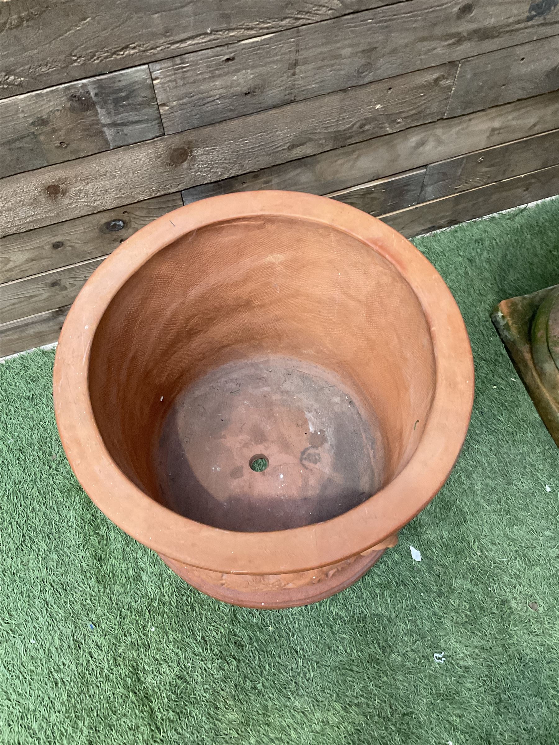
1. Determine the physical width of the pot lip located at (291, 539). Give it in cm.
48.7 centimetres.
